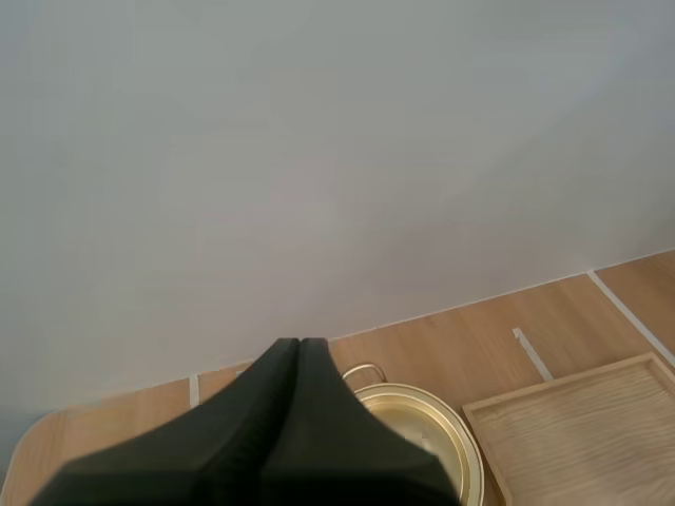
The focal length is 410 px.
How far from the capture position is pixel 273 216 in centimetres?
39.1

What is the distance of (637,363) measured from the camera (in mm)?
510

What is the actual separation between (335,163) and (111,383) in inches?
16.51

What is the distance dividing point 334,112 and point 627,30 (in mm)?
258

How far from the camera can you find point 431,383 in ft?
1.751

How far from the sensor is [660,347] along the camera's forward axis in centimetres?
54.3

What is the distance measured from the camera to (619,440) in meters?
0.459

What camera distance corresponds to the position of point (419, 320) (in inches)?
23.73

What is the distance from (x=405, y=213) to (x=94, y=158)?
28.6cm

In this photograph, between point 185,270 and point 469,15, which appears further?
point 185,270

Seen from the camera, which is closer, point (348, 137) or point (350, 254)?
point (348, 137)

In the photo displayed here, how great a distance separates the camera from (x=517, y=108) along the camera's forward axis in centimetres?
37.3

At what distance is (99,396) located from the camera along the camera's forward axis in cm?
54.5

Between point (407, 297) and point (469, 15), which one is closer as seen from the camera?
point (469, 15)

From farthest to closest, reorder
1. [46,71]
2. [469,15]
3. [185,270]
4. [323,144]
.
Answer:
1. [185,270]
2. [323,144]
3. [469,15]
4. [46,71]

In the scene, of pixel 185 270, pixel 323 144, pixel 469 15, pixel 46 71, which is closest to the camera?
pixel 46 71

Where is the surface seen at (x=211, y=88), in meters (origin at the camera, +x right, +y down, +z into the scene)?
(-0.094, -0.116, 0.288)

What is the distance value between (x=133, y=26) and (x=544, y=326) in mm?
583

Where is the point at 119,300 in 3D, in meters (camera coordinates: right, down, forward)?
(-0.233, 0.051, 0.422)

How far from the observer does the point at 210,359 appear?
54.9 centimetres

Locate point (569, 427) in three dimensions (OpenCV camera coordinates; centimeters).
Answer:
(26.1, 20.5, 47.3)

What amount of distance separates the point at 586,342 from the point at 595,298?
3.27 inches

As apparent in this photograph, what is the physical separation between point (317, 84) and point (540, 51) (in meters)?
0.189
